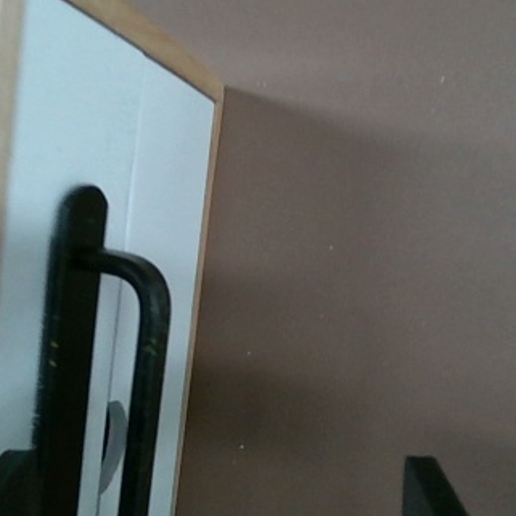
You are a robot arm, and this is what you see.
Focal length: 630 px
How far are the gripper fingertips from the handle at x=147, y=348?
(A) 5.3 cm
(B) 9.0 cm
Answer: A
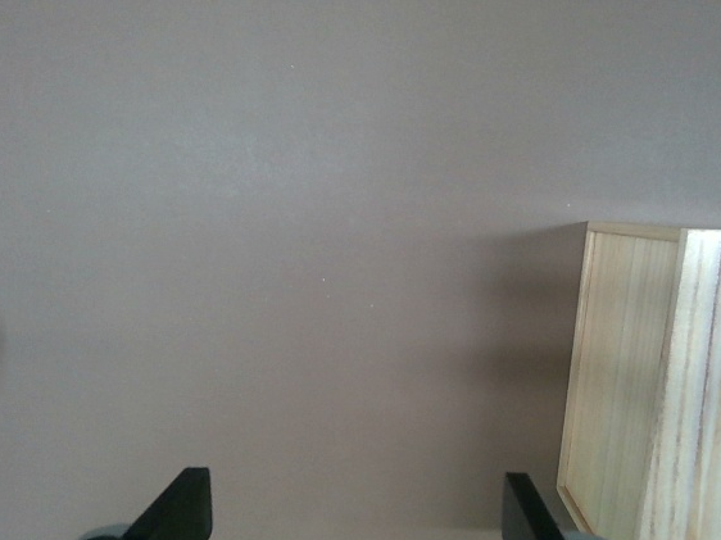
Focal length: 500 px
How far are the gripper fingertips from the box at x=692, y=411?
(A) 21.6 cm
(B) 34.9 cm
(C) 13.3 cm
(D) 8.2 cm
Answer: B
